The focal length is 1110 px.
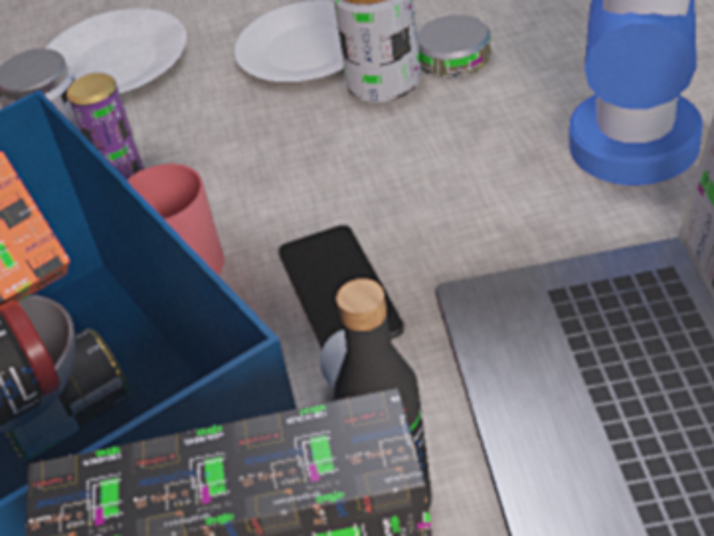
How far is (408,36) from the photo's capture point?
121.3 centimetres

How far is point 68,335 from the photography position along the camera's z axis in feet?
2.949

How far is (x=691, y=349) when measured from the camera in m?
0.948

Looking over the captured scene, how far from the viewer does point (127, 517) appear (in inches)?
21.27

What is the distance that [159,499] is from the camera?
21.50 inches

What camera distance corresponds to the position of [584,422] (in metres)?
0.908

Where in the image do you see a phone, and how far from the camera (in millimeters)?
(325, 273), 1066 millimeters

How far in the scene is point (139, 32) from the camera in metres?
1.427
